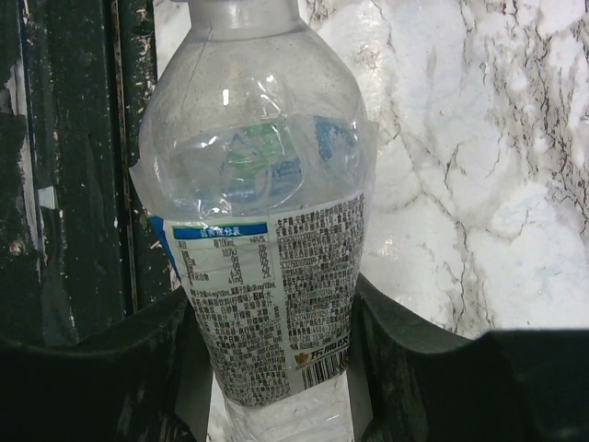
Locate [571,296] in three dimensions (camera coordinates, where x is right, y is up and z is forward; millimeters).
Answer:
(174, -47, 227)

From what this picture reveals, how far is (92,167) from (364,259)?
20.2 cm

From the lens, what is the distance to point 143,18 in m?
0.261

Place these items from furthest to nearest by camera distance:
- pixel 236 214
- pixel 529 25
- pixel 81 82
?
pixel 81 82 → pixel 529 25 → pixel 236 214

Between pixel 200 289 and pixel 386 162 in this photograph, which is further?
pixel 386 162

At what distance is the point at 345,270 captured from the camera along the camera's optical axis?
94 millimetres

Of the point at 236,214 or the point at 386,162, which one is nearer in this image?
the point at 236,214

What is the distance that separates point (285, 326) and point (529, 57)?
236 mm

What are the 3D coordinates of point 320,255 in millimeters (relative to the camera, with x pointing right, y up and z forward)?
(6, -8, 87)

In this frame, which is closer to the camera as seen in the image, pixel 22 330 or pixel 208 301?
pixel 208 301

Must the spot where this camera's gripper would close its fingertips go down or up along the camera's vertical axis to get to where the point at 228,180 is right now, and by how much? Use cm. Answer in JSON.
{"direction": "up", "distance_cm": 2.9}

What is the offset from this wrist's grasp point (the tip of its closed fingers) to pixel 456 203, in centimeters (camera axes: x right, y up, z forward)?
(10.9, 3.2, 8.2)

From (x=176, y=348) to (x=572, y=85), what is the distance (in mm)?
271

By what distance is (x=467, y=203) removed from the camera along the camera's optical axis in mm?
231

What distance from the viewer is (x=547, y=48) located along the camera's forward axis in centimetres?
22.2

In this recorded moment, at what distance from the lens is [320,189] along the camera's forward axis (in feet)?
0.266

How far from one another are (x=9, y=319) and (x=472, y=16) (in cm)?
38.2

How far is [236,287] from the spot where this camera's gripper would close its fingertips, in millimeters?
63

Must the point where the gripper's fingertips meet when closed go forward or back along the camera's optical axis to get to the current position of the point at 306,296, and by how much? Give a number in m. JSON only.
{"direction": "back", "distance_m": 0.058}

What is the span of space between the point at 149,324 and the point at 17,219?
0.245 metres

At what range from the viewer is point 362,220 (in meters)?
0.094

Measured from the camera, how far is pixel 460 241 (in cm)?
23.2

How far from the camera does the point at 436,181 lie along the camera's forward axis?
9.13 inches

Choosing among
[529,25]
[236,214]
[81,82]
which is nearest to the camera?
[236,214]

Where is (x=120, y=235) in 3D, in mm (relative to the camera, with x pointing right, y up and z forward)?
(-127, -9, 259)

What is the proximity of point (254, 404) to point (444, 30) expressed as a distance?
9.39 inches

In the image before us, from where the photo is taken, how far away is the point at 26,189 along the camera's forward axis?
10.15 inches
